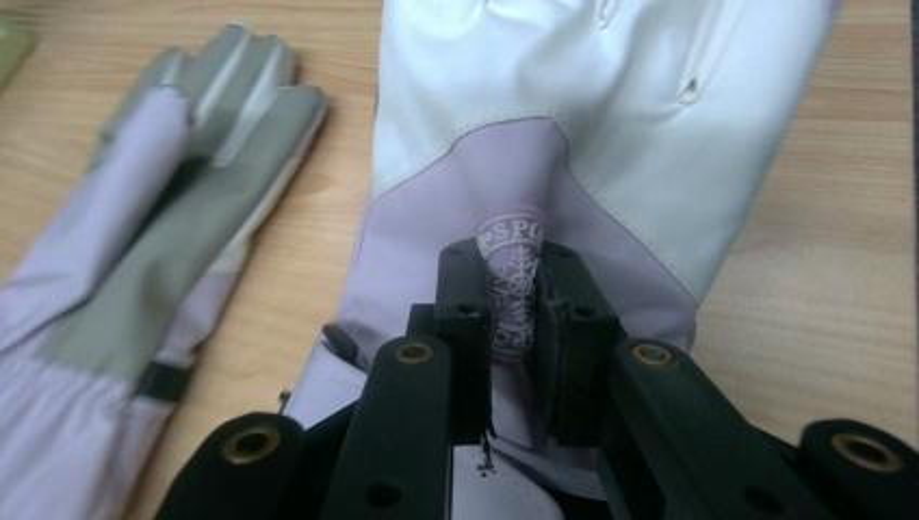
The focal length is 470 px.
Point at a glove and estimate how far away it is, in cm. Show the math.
Location: (115, 291)
Edges: (46, 230), (218, 318)
Apparent span = √((218 − 46)² + (318 − 230)²) = 193 px
True span ≈ 8.6 cm
Distance = focal length × true span / apparent span = 470 × 8.6 / 193 = 20.9 cm
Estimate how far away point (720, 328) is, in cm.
16.2
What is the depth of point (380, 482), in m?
0.05
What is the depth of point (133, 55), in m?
0.30
